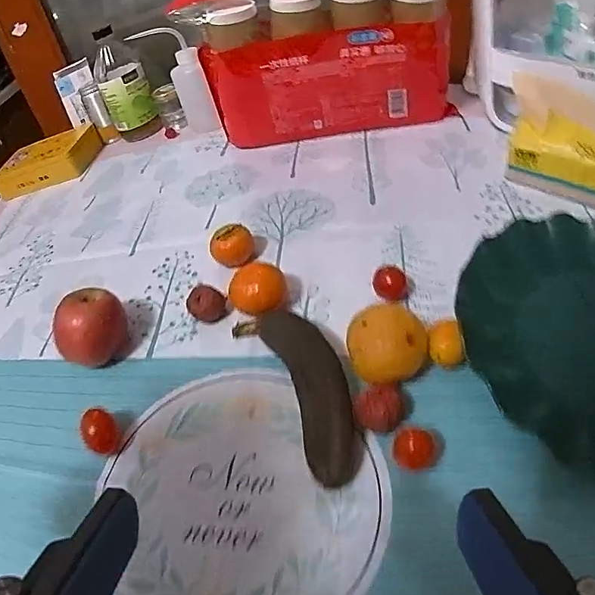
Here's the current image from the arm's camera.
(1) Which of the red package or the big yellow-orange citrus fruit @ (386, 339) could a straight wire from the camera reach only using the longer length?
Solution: the red package
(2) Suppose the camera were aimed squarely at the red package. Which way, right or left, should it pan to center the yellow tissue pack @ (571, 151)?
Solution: right
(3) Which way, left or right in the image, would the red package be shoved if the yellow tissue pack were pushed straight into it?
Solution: left
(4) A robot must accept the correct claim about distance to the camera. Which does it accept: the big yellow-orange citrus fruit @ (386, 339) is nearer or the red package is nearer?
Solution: the big yellow-orange citrus fruit is nearer
